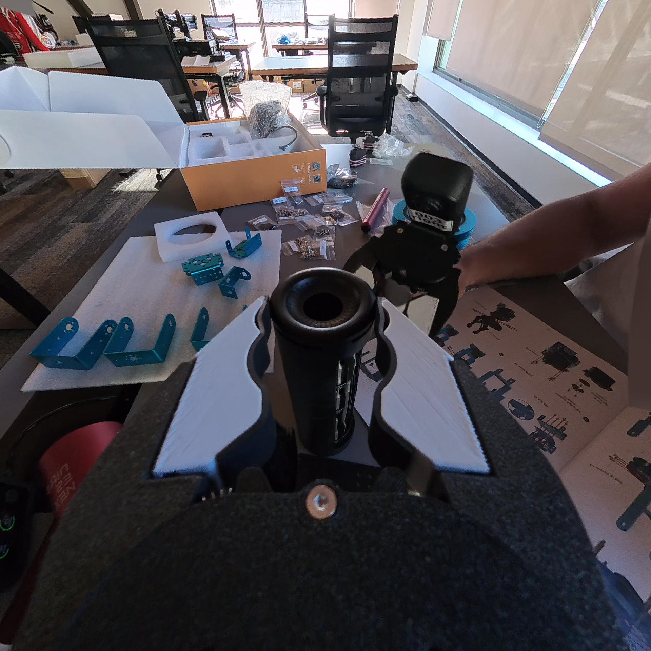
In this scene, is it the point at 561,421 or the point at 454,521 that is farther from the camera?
the point at 561,421

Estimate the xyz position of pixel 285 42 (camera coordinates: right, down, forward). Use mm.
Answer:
(-474, -3337, 3221)

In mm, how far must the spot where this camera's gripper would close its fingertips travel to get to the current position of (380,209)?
469

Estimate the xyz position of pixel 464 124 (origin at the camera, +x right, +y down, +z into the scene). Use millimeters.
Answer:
(1569, -2264, 3078)

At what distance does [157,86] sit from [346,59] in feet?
6.060

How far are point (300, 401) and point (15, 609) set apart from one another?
10.12 inches

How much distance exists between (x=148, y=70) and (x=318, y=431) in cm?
256.0

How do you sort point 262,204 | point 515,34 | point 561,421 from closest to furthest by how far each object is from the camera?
point 561,421 < point 262,204 < point 515,34

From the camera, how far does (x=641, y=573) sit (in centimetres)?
19.2

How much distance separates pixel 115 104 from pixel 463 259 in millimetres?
861

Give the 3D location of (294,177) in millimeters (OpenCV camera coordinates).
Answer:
(-65, -316, 581)

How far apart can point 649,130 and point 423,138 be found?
2289 millimetres

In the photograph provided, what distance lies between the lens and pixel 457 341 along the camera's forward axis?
1.137ft

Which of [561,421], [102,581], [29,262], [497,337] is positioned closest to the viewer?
[102,581]

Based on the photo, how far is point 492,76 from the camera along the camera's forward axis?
263.9 cm

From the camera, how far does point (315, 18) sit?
3.882 metres

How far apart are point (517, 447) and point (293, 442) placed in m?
0.232

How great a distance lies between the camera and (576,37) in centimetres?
176.6

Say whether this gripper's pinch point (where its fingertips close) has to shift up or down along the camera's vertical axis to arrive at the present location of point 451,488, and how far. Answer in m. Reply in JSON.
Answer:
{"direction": "down", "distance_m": 0.049}

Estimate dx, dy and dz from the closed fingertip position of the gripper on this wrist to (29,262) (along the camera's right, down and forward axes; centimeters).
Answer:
(-184.6, -37.8, 155.0)

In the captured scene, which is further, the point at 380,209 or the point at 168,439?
the point at 380,209

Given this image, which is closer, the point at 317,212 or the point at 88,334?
the point at 88,334

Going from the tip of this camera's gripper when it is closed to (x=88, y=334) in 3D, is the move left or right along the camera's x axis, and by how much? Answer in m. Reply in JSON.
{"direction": "left", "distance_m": 0.308}

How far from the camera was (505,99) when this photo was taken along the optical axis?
2.481 meters

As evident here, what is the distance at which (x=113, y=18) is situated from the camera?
369.0cm

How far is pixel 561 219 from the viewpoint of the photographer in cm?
37.3

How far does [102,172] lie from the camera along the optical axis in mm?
2575
